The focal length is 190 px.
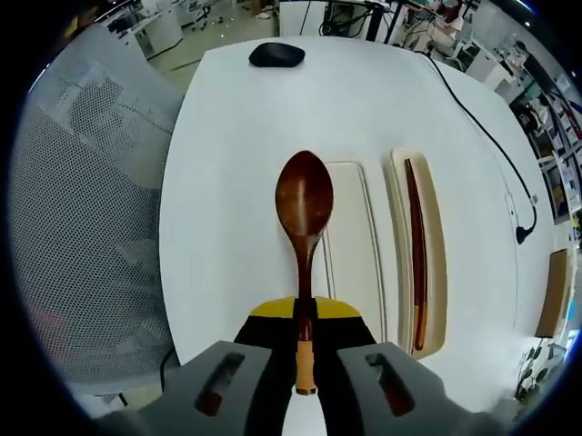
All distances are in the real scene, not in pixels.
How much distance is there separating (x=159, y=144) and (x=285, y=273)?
26.7 centimetres

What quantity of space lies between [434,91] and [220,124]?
0.425 m

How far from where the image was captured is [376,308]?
0.169 meters

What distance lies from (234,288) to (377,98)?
32.7cm

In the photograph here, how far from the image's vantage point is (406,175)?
0.210m

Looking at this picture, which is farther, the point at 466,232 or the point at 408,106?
the point at 408,106

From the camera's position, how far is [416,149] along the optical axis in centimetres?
22.6

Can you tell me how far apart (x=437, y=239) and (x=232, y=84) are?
0.365 metres

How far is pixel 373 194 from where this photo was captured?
20.2cm

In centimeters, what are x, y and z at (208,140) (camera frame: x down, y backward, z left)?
(-9.3, -21.8, 12.1)

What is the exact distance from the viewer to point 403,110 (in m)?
0.247

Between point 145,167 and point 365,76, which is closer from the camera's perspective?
point 145,167

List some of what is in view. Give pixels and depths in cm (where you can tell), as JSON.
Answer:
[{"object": "dark brown wooden spoon", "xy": [306, 195], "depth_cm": 13.3}, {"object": "mesh chair", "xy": [82, 209]}, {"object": "black mouse", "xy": [275, 54], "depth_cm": 24.8}, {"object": "black cable", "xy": [482, 127]}, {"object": "pale cutlery case", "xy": [350, 262], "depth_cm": 18.1}]

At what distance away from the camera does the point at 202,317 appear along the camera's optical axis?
160 millimetres

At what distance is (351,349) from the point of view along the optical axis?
0.056 metres

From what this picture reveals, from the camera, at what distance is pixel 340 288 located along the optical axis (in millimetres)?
174

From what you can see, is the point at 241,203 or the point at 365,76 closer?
the point at 241,203

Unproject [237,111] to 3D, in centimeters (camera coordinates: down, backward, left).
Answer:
(-14.0, -23.2, 8.9)
